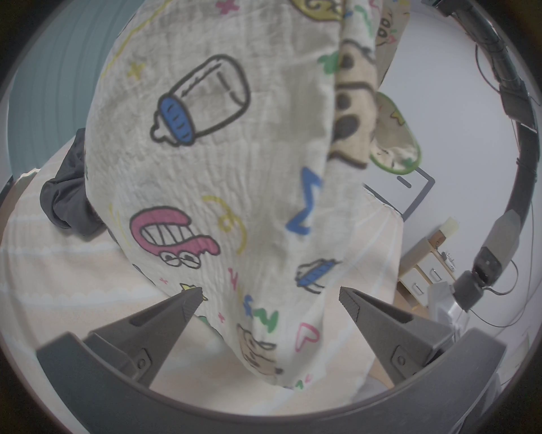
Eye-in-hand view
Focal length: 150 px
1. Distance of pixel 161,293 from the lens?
about 0.130 metres
